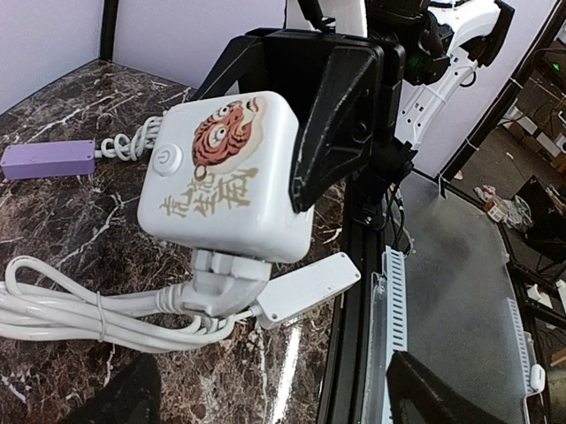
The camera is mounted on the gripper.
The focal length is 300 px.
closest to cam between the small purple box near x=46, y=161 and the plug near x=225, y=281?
the plug
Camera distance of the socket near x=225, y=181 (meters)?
roughly 0.099 meters
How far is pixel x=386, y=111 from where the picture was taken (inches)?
roughly 6.0 inches
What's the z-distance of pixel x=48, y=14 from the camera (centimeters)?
roughly 43.1 centimeters
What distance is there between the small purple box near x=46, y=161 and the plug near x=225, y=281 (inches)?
roughly 16.2 inches
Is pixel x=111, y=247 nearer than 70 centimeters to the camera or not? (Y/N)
Y
